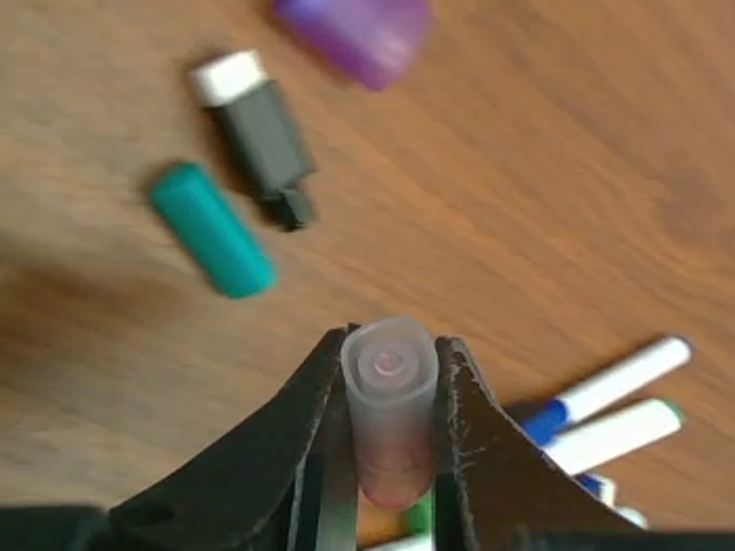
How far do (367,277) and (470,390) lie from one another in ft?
0.325

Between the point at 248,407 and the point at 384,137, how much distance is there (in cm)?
7.4

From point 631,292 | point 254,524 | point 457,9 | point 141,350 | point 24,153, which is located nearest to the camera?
point 254,524

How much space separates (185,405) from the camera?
0.186 m

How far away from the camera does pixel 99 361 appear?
17.3 centimetres

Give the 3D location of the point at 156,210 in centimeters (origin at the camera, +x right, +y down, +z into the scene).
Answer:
(-4.4, -1.4, 17.4)

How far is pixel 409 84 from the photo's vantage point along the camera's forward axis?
209 mm

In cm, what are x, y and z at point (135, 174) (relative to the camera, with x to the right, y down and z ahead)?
(-4.7, -2.1, 17.1)

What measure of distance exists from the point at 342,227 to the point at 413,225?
2.3cm

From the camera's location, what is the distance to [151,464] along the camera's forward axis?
0.602 feet

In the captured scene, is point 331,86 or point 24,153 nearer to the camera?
point 24,153

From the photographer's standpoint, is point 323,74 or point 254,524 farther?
point 323,74

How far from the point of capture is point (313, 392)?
0.373 feet

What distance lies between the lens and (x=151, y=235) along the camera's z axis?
175 mm

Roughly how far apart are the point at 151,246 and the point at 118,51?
0.040 metres

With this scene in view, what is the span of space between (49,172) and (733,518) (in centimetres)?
31.9

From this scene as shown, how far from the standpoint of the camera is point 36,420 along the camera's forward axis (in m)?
0.167

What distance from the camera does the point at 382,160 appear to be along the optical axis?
20.7 cm

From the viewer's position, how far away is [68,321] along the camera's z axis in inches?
6.60

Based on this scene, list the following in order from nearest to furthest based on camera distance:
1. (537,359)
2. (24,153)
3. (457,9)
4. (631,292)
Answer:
1. (24,153)
2. (457,9)
3. (537,359)
4. (631,292)

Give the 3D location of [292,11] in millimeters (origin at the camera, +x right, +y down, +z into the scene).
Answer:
(-16, -57, 175)

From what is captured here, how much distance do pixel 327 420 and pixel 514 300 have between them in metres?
0.149

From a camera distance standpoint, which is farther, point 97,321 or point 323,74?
point 323,74
